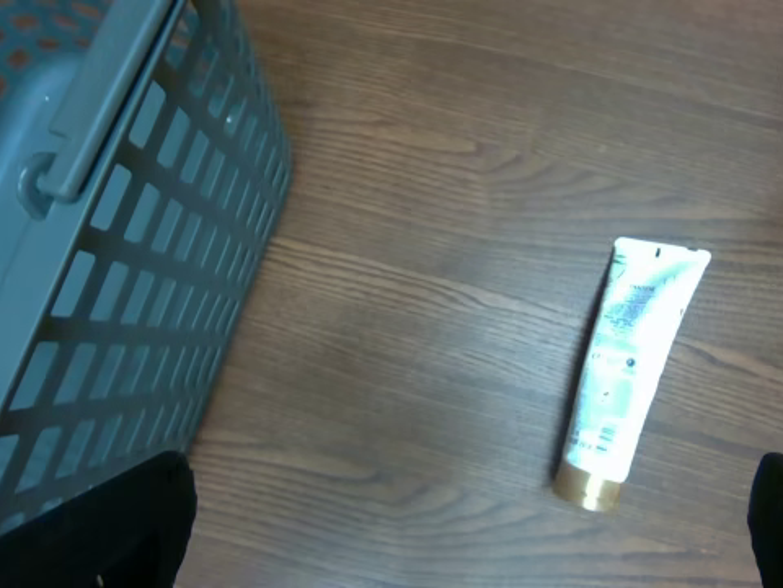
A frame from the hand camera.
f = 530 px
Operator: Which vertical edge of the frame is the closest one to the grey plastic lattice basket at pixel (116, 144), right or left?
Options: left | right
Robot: left
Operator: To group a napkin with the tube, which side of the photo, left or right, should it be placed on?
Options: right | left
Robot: right
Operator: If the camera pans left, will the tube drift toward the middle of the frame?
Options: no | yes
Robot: no
